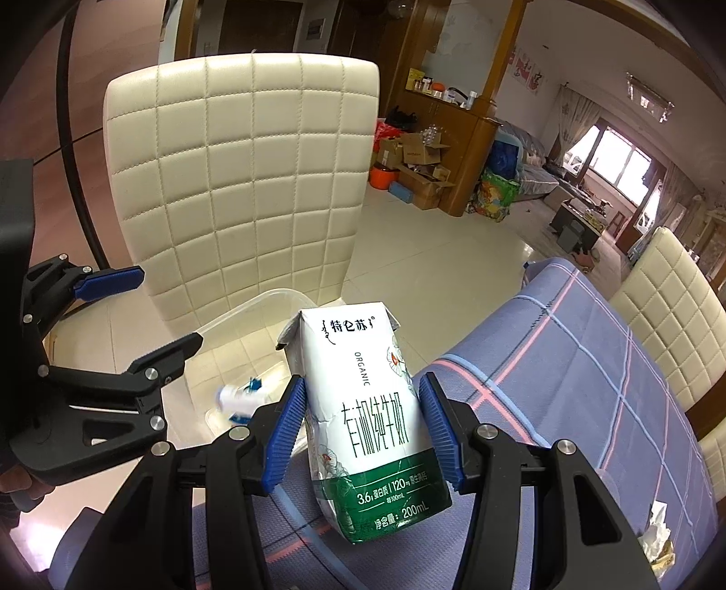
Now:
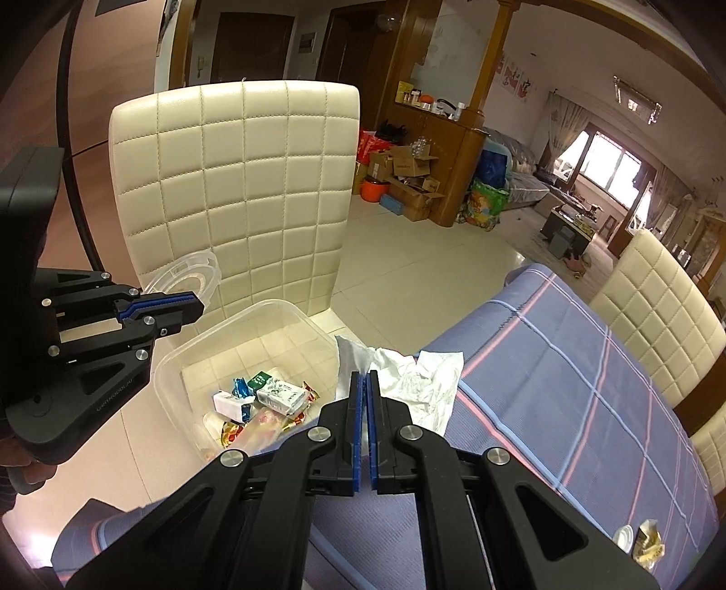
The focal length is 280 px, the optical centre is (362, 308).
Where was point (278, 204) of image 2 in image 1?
[289, 186]
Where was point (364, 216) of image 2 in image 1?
[373, 203]
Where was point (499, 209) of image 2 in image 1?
[509, 201]
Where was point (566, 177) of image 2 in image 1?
[576, 171]
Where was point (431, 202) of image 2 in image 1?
[441, 191]
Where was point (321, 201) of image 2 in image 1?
[336, 183]
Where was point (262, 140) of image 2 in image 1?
[273, 115]
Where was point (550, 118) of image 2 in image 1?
[560, 111]
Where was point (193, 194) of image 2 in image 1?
[195, 173]
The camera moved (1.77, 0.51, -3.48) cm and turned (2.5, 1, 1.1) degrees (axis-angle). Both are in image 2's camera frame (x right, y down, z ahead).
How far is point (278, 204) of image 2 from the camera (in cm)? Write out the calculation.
Match in image 1: (289, 186)
Lens distortion: too large to triangulate
Depth by eye ~ 41.0 cm
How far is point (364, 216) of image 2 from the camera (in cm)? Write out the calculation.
Match in image 1: (373, 203)
Lens distortion: small
Without the rotation = (373, 203) rotated by (-2.5, -1, -1.1) degrees = (366, 217)
Parallax in x = 366 - 364 = 2 px, too small to triangulate
Depth by eye ~ 202.5 cm
